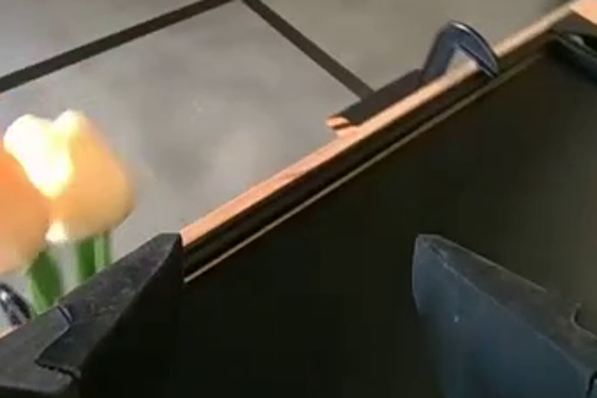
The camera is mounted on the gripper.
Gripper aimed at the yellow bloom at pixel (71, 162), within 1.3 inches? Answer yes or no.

no

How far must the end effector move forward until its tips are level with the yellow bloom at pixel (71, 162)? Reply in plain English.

Measured along the approach axis, the fingertips are short of the yellow bloom at pixel (71, 162) by 3.5 inches.

